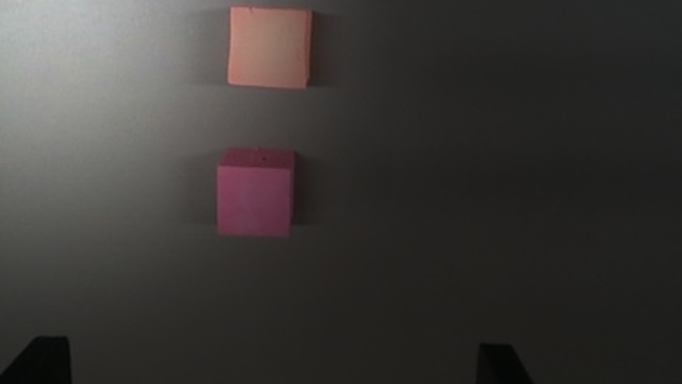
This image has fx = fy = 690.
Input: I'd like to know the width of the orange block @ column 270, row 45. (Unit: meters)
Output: 0.065 meters
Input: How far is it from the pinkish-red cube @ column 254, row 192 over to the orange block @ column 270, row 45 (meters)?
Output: 0.121 meters
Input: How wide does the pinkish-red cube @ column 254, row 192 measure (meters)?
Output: 0.064 meters
